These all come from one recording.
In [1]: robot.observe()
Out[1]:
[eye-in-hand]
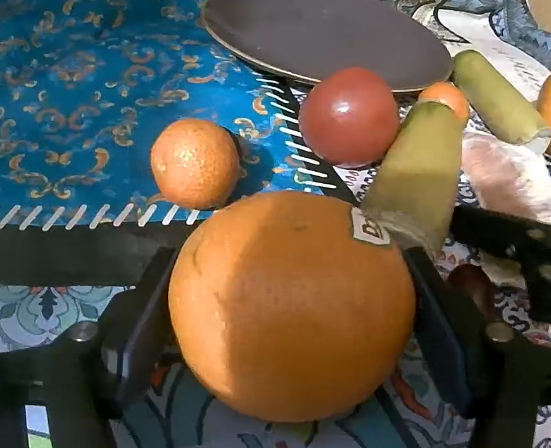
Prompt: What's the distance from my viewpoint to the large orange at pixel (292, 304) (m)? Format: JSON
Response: {"result_m": 0.079}

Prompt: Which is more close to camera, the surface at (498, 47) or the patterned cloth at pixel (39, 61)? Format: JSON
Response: {"result": "patterned cloth at pixel (39, 61)"}

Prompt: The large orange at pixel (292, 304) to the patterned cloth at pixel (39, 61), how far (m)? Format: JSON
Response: {"result_m": 0.238}

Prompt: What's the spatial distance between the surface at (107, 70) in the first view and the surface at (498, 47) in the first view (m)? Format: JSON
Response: {"result_m": 0.406}

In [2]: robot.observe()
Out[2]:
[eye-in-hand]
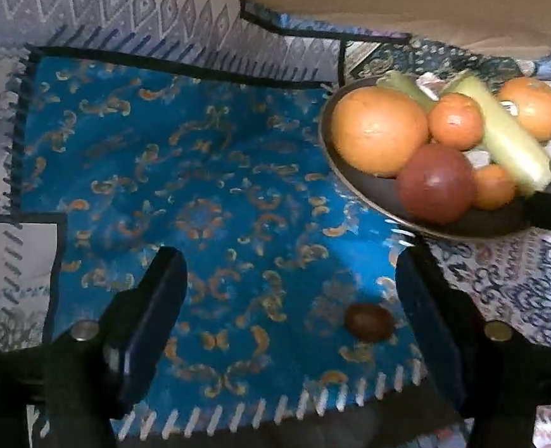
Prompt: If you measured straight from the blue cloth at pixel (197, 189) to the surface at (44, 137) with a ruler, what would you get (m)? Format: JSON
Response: {"result_m": 0.103}

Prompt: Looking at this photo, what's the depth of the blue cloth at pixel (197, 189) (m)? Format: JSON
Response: {"result_m": 0.248}

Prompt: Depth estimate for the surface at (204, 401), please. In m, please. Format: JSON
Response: {"result_m": 0.167}

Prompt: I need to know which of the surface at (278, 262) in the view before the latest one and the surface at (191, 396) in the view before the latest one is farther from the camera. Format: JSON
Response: {"result": "surface at (191, 396) in the view before the latest one"}

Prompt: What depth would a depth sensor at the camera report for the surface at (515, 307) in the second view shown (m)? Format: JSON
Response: {"result_m": 0.204}

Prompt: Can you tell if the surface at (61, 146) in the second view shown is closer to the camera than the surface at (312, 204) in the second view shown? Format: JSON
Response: {"result": true}

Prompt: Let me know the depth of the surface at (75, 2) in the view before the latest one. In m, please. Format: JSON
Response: {"result_m": 0.215}

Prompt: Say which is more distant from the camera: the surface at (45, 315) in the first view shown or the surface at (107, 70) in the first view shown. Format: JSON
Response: {"result": "surface at (107, 70) in the first view shown"}

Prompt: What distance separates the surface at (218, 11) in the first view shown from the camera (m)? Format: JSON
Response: {"result_m": 0.256}

